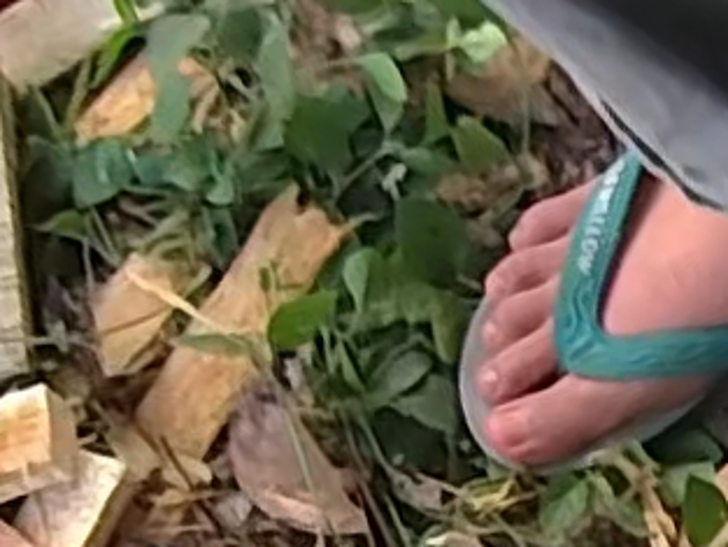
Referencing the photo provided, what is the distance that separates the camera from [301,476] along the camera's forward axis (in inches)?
22.29

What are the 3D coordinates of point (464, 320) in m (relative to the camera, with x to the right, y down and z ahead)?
(0.042, 0.020, 0.572)

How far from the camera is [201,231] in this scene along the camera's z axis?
587 mm

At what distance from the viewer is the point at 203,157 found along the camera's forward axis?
0.573 metres

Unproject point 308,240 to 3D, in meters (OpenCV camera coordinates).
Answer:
(-0.023, -0.013, 0.580)

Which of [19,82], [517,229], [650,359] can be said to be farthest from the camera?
[19,82]

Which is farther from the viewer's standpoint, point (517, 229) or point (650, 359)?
point (517, 229)

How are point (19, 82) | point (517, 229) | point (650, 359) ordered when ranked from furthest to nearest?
point (19, 82) > point (517, 229) > point (650, 359)

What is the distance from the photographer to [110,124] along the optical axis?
633mm

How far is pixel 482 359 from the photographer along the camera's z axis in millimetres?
555

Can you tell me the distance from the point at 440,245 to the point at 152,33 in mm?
142

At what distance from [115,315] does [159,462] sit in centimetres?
6.7

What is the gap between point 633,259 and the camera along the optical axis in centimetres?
52.2

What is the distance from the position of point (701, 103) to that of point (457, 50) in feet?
0.642

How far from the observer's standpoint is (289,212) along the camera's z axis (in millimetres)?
585

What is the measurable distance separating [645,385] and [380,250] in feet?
0.416

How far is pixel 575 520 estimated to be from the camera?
0.515 m

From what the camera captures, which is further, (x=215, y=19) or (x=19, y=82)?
(x=19, y=82)

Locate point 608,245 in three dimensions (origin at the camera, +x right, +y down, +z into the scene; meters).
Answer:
(0.095, -0.011, 0.534)

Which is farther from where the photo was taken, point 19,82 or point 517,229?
point 19,82

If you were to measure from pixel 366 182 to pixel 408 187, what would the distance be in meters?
0.019

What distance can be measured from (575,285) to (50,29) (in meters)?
0.269

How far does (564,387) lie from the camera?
20.99 inches
